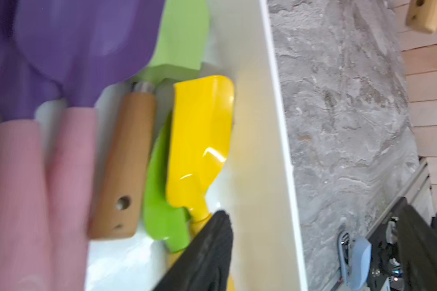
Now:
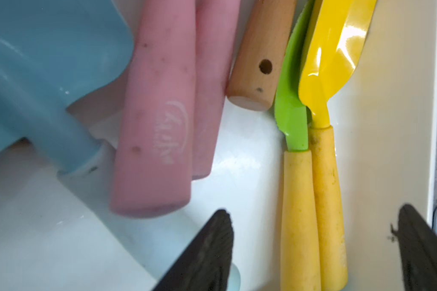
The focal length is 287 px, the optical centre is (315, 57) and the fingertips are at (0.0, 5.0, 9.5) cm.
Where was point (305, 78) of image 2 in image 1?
[176, 184]
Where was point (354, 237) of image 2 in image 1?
out of view
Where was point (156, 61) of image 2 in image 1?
[4, 247]
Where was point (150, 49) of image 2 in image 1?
out of view
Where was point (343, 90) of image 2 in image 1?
[219, 178]
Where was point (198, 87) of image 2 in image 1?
[55, 246]
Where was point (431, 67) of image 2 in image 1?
[280, 147]
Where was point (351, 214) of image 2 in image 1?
[246, 283]
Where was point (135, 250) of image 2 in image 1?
out of view
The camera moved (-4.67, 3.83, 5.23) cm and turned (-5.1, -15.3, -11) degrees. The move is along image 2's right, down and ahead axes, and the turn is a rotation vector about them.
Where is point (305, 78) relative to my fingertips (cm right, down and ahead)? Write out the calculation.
In image 1: (176, 184)
Lens distortion: small
With the camera's turn undone = (176, 184) rotated by (5.1, 15.3, 11) degrees = (248, 126)
Disparity in x = 248 - 305 = -57 px
Pixels from centre = 248 - 315 = -67 px
Depth = (focal length * move right - pixels from centre * move ahead) / disparity = (287 * (-4.67) - (-67) * 5.23) / (-57) = (-1340.29 - (-350.41)) / (-57) = -989.88 / (-57) = 17.4 cm
Right of the camera = (x - centre x) * depth / focal length = (305 - 315) * 17.4 / 287 = -0.6 cm
Down from the camera = (y - centre y) * depth / focal length = (78 - 57) * 17.4 / 287 = 1.3 cm
Offset = (right, down, depth) - fingertips = (-0.6, 1.3, 17.4) - (0.0, 5.0, 9.5) = (-0.6, -3.7, 7.9) cm
Between the fingers? no
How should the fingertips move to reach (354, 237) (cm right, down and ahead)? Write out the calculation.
In image 1: out of view, so can't triangulate
Depth by eye ≈ 20.6 cm
Right of the camera ≈ 2.9 cm
Down from the camera ≈ 12.1 cm
Offset = (right, down, depth) - fingertips = (2.9, 12.1, 20.6) - (0.0, 5.0, 9.5) = (2.9, 7.1, 11.1) cm
Between the fingers? no
